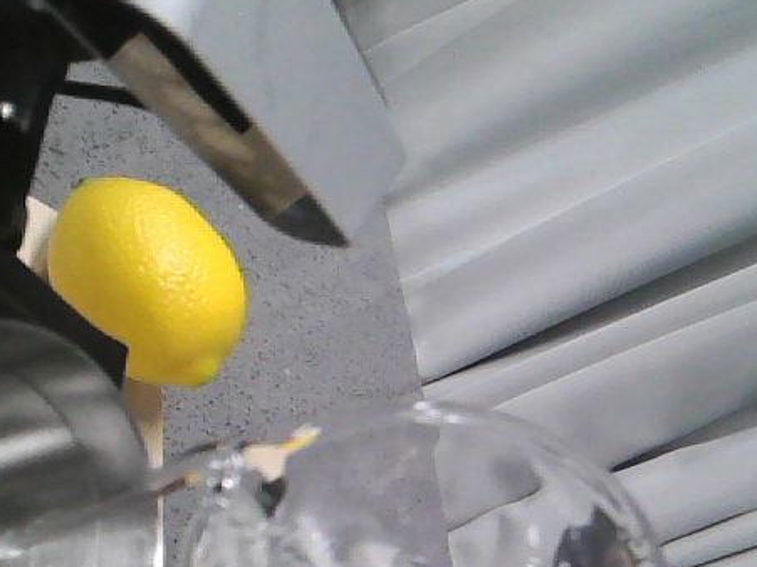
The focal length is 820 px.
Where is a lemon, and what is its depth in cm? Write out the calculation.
Position in the image: (138, 259)
Opposite edges: (76, 191), (223, 362)
Size in the image = √((223 − 76)² + (362 − 191)²) = 225 px
Actual size ≈ 8.2 cm
Distance from the camera = focal length × actual size / size in the image = 820 × 8.2 / 225 = 29.9 cm
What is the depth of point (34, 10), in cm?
13.1
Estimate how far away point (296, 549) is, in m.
0.094
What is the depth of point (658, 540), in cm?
55.1
